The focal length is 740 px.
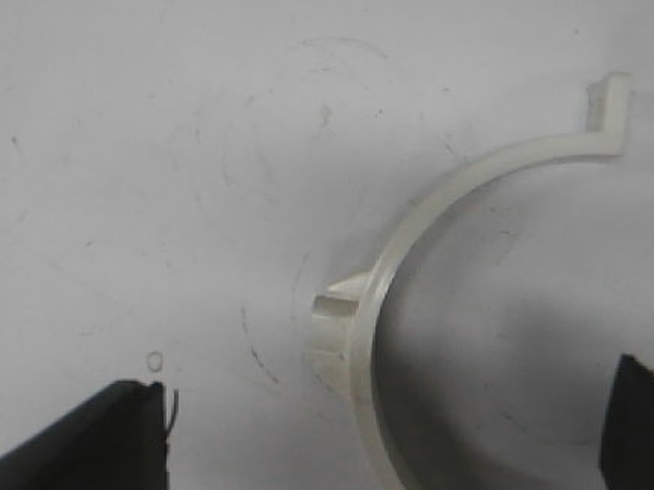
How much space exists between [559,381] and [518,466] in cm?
2.6

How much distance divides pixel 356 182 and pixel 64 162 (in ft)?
0.265

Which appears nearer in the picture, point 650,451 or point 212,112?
point 650,451

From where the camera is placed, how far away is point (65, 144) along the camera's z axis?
212 millimetres

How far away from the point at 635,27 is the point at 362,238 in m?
0.092

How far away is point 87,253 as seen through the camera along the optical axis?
0.212m

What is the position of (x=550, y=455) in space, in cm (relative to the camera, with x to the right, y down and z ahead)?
(6.1, 5.7, 19.7)

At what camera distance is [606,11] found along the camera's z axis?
195mm

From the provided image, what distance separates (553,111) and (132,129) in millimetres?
115

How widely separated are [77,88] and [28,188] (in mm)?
31

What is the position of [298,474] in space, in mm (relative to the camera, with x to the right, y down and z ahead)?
(-8, 63, 205)

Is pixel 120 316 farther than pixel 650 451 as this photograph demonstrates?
Yes

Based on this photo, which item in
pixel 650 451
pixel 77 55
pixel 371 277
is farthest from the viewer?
pixel 77 55

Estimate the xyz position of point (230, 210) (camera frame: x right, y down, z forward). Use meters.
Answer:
(-0.026, -0.009, 0.207)

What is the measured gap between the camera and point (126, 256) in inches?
8.29

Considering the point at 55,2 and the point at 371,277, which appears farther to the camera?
the point at 55,2

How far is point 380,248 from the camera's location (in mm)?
202

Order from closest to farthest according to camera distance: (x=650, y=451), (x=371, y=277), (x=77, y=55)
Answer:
(x=650, y=451) → (x=371, y=277) → (x=77, y=55)

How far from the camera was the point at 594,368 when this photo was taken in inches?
7.70

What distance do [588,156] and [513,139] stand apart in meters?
0.020

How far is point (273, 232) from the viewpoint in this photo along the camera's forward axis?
0.206 meters

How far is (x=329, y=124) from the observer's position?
204 millimetres

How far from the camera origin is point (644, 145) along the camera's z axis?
0.194 meters
